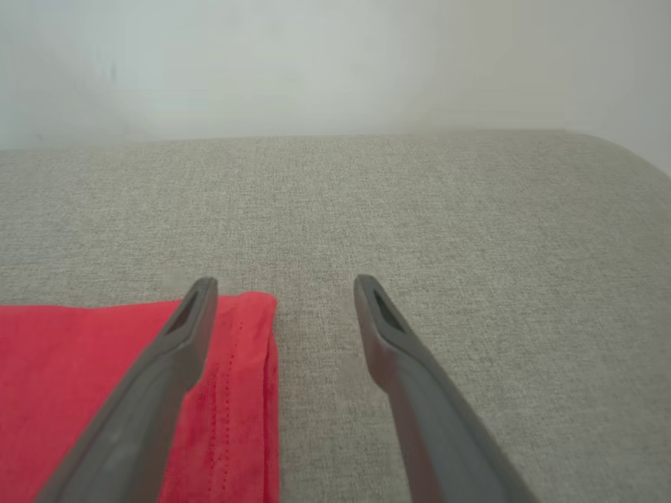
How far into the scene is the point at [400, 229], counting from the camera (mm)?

~196 mm.

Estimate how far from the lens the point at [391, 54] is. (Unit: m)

~0.373 m.

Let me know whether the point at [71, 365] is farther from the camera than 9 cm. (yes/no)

Yes.

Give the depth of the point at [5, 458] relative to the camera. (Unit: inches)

~3.9 in.

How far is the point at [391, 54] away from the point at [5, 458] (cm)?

~42.7 cm.

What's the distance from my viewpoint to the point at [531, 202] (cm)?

~22.7 cm.

